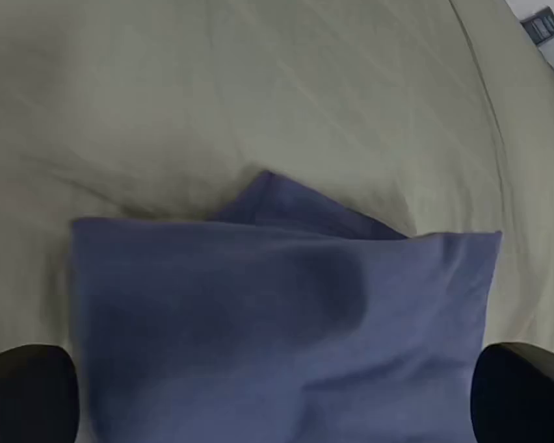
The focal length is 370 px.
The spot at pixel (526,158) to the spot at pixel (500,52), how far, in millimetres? 205 mm
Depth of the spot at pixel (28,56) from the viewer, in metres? 0.108 m
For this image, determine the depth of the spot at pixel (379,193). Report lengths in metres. 0.226 m
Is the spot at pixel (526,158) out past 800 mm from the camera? No
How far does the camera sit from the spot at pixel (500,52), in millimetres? 536 mm
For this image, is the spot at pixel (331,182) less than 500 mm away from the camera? Yes
